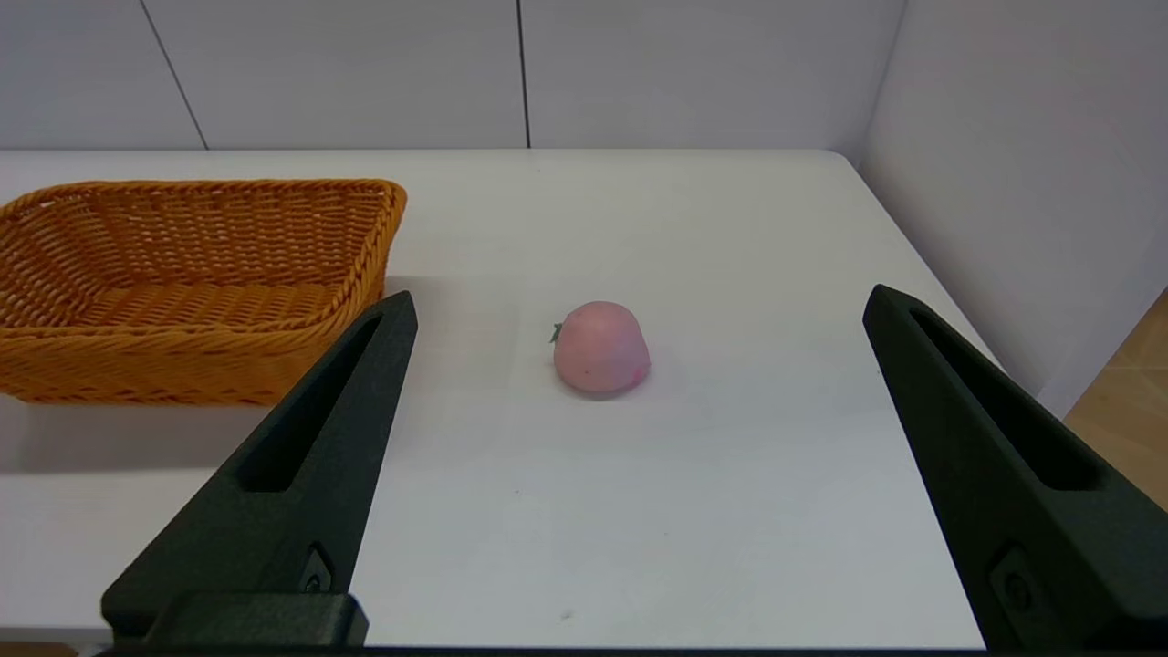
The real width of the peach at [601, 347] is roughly 60 millimeters.
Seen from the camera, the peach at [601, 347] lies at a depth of 353 millimeters.
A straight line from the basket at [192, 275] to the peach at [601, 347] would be 358 millimeters long.
